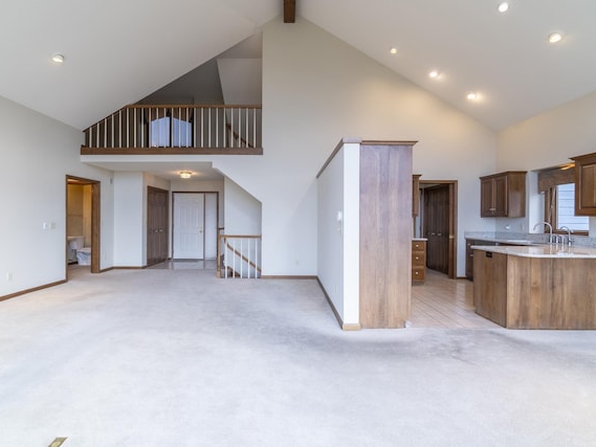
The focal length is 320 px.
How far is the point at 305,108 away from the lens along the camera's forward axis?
644cm

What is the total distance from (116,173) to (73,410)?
6805 mm

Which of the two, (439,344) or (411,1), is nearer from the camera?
(439,344)

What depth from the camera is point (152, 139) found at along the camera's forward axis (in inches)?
253

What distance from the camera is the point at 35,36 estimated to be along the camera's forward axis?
3.97 metres

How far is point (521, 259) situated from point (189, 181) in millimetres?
8210

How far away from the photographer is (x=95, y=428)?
178 cm

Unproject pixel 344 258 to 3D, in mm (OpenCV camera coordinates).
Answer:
(503, 380, 3522)

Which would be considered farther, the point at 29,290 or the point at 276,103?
the point at 276,103

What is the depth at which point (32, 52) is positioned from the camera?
4.16m

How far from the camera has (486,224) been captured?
6.62 m

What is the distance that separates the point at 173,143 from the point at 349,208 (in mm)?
4527

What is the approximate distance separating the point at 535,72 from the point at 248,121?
17.1 feet

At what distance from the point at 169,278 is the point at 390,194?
15.6 feet

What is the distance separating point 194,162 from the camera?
251 inches

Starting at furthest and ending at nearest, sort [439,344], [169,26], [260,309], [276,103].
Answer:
[276,103] > [169,26] > [260,309] > [439,344]

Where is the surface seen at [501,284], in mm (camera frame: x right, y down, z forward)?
(2309, 691, 3691)

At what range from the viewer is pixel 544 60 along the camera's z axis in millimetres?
4363

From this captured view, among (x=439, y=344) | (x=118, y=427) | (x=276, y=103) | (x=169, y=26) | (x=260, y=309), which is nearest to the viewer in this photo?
(x=118, y=427)

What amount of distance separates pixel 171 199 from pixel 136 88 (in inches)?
151

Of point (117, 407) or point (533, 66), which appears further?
point (533, 66)

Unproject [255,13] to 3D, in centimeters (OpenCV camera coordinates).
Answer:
(-80, -391, 590)

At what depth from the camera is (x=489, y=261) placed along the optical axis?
3.95 metres
